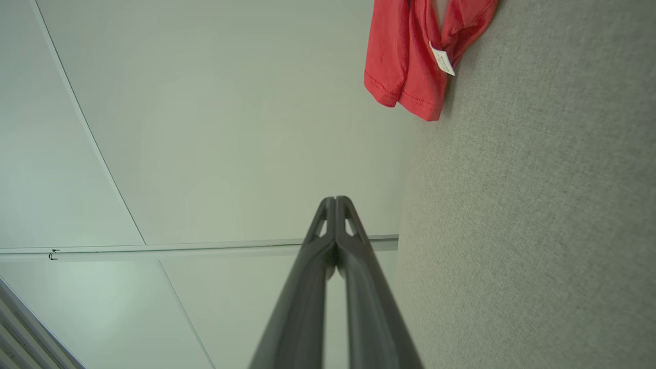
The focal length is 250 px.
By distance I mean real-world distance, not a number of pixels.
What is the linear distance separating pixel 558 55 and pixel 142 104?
0.632 m

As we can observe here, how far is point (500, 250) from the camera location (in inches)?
6.89

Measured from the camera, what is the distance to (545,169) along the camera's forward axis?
0.136 m

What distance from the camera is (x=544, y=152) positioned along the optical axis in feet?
0.446

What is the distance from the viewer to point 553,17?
12.1 centimetres

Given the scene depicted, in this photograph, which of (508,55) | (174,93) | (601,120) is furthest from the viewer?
(174,93)

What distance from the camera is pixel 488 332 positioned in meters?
0.196

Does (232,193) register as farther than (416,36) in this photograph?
Yes

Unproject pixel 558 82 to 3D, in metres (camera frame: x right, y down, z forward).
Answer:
(0.117, -0.051, 0.123)

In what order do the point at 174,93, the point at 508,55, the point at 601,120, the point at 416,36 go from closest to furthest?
1. the point at 601,120
2. the point at 508,55
3. the point at 416,36
4. the point at 174,93

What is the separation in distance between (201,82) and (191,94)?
0.101ft

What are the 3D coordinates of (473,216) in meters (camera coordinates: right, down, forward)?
(0.116, 0.026, 0.200)

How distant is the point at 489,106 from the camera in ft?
0.567

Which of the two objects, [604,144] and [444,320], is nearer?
[604,144]

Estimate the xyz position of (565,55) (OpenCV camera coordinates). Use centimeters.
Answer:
(11.6, -6.3, 11.8)

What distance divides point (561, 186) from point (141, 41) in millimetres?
633

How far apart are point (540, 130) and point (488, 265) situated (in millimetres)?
105

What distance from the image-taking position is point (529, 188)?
0.484 ft

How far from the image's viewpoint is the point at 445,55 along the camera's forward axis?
191 mm

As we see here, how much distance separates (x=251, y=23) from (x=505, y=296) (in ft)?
1.781

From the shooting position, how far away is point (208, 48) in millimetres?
463

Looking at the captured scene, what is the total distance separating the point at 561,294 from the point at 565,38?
0.135 m

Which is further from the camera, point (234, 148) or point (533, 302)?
point (234, 148)
